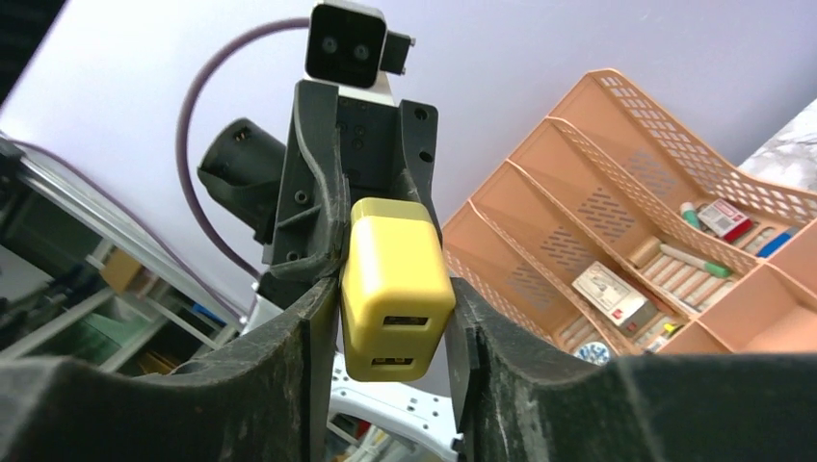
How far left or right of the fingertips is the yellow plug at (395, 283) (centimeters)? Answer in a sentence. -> The lateral move that lines the hand up with the yellow plug at (395, 283) is 0.2 cm to the right.
